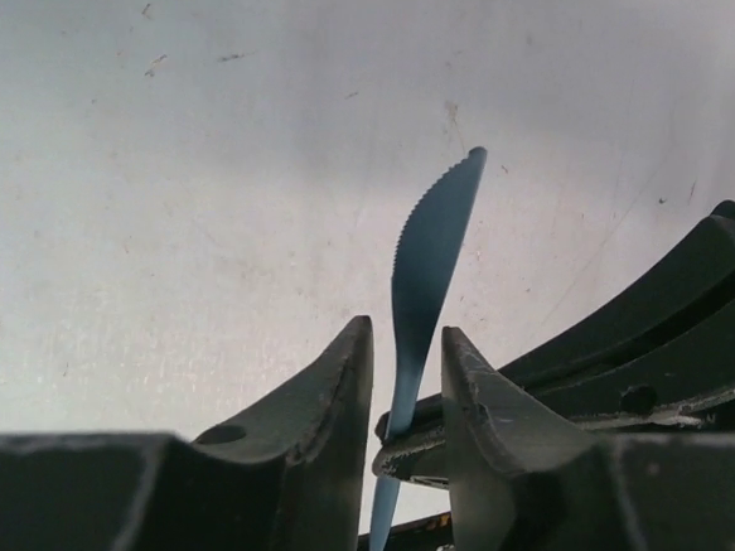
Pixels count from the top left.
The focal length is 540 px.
[request] nearer the camera? the spot at pixel (436, 256) or the spot at pixel (436, 433)
[reply] spot at pixel (436, 256)
[request] Quick one: depth of the spot at pixel (235, 254) in centimeters? Digits only.
[reply] 25.7
[request] What's the distance between the spot at pixel (436, 433) and the spot at pixel (454, 28) in centimeters? Digits only.
[reply] 22.2
[request] what is distance between the spot at pixel (235, 254) and the spot at pixel (184, 168)
Answer in centimeters. Digits only.
[reply] 4.5
[request] Find the depth of the spot at pixel (184, 168). Answer in centimeters. Digits only.
[reply] 23.6
[request] Who's closer to the camera, the spot at pixel (150, 272) or the spot at pixel (533, 521)?
[reply] spot at pixel (533, 521)
